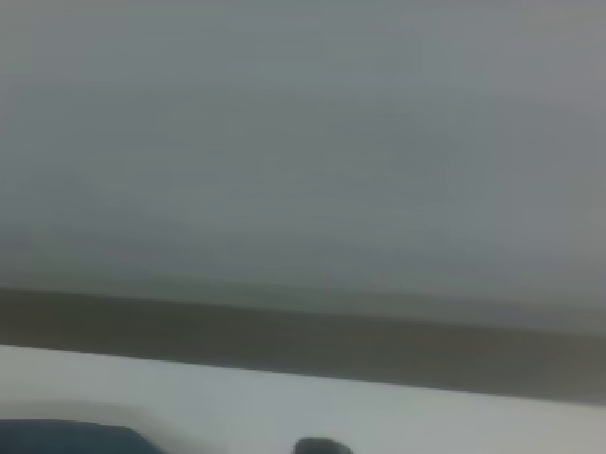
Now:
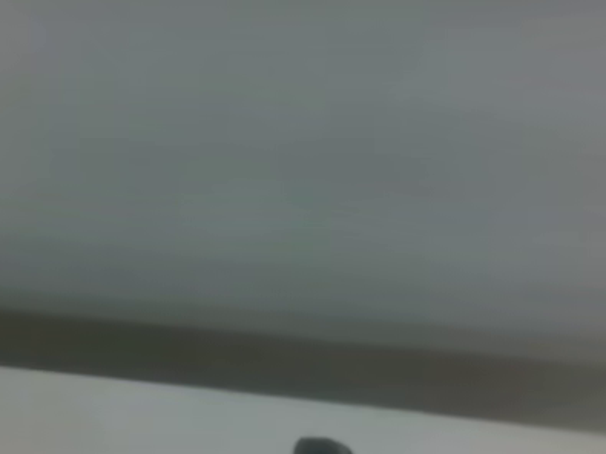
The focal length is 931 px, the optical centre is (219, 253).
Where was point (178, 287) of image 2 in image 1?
[182, 263]
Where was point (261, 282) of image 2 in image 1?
[267, 257]
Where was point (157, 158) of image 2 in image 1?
[158, 130]
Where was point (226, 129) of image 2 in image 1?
[229, 99]
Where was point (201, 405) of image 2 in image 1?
[207, 384]
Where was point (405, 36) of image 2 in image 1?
out of view
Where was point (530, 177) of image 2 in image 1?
[546, 145]
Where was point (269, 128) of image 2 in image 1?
[273, 96]
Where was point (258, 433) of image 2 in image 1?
[265, 412]
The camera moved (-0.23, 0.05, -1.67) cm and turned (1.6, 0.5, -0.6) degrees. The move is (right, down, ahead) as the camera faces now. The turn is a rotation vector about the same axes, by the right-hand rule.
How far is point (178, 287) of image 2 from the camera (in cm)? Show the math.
In image 1: (182, 263)
Lens distortion: small
Without the rotation = (182, 263) rotated by (-1.6, -0.5, 0.6) degrees = (174, 289)
Parallax in x = 174 − 178 = -4 px, too small to triangulate
Depth ≈ 61.0 cm
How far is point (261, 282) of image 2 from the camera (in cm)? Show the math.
In image 1: (267, 257)
Lens distortion: small
Without the rotation = (267, 257) rotated by (-1.6, -0.5, 0.6) degrees = (259, 283)
Parallax in x = 259 − 261 = -2 px, too small to triangulate
Depth ≈ 59.1 cm
